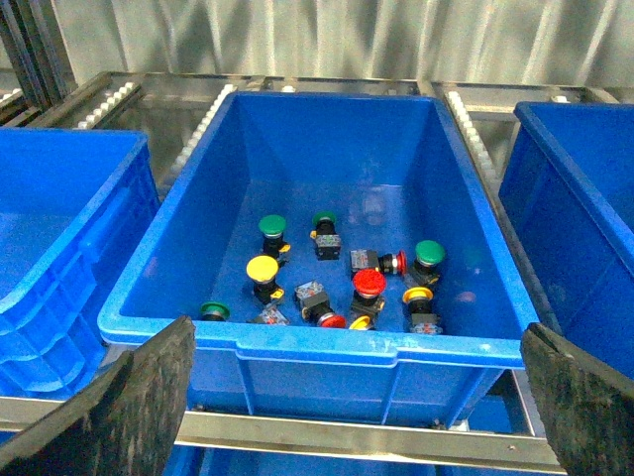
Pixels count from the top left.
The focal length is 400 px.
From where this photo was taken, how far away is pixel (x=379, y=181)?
76.7 centimeters.
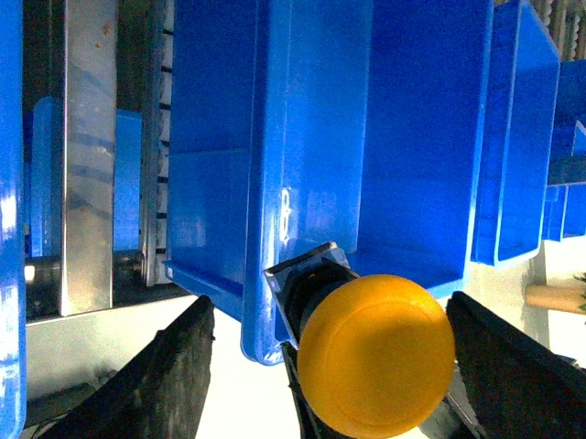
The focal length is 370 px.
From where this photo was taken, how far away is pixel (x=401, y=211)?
51.1 centimeters.
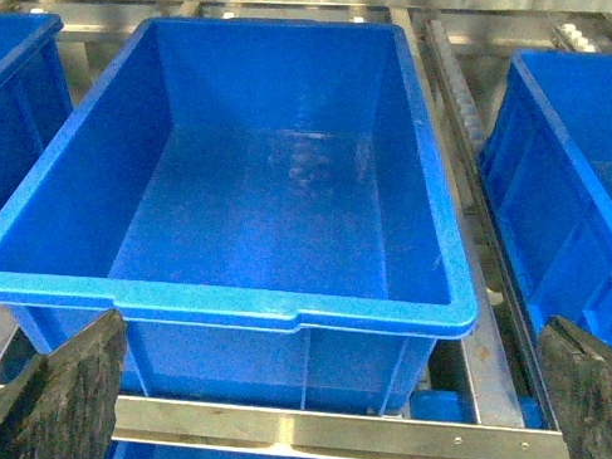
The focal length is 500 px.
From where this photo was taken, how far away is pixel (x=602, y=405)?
8.7 centimeters.
